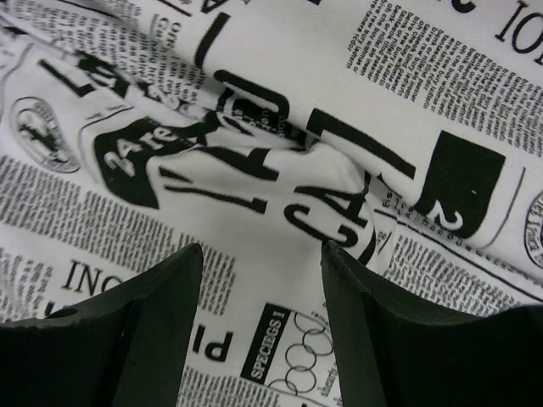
Input: How far is the surface at (x=220, y=136) from me, looking through this camera? Measure in inches.
Output: 7.1 inches
Input: Depth to the surface at (x=477, y=288), please. Measure in inches.
Output: 7.5 inches
Input: Kindly provide the distance between the surface at (x=42, y=19) and the surface at (x=220, y=136). Measure in inches.
Output: 4.5 inches
Input: From the camera's point of view, how much farther is the surface at (x=388, y=239) than the surface at (x=362, y=364)? Measure in inches.
Output: 4.2 inches
Input: Looking at this photo, what's the depth of the surface at (x=111, y=308)? Measure in inches.
Output: 3.1 inches
Input: How much distance separates the camera from the surface at (x=42, y=19)? Measure in inches.
Output: 7.0 inches
Input: The surface at (x=130, y=274): less than 10 inches from camera? Answer yes or no.
Output: Yes
